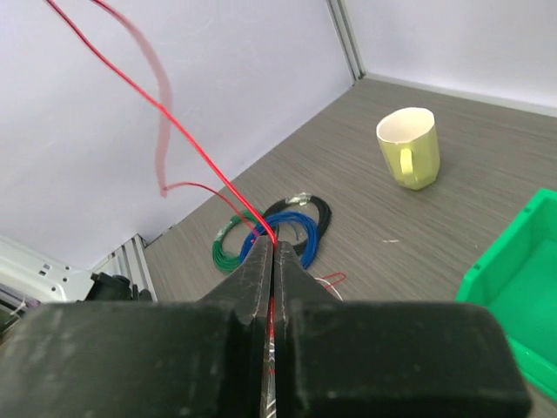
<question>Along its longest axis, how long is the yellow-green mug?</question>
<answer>12.5 centimeters</answer>
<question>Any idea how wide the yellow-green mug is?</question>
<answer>7.8 centimeters</answer>
